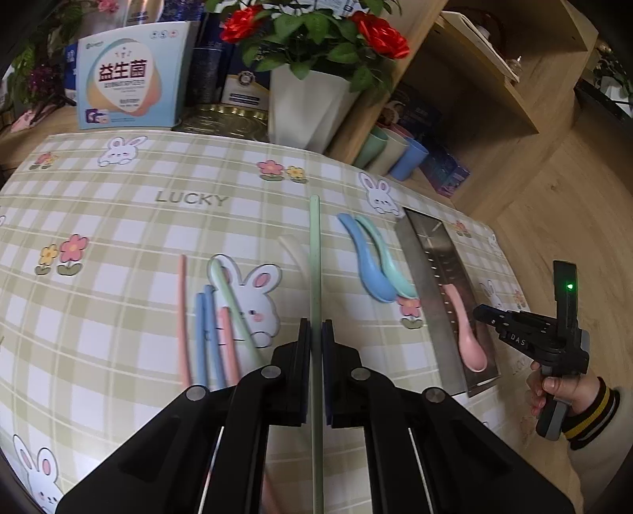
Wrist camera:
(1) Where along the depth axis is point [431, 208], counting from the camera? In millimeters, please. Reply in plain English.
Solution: Point [431, 208] appears at a camera distance of 497 mm.
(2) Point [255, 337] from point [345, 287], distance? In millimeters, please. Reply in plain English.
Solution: Measured in 3D, the distance from point [255, 337] to point [345, 287] is 117 mm.
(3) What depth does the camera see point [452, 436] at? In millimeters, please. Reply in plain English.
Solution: Looking through the camera, point [452, 436] is about 46 mm away.
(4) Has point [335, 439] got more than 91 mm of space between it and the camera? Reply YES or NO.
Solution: YES.
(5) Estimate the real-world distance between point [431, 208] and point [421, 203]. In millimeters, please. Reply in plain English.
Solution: The distance of point [431, 208] from point [421, 203] is about 29 mm.
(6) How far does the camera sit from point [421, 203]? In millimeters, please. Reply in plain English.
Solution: From the lens, point [421, 203] is about 489 mm away.
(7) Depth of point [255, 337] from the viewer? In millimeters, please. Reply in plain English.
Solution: By my estimate, point [255, 337] is 202 mm from the camera.
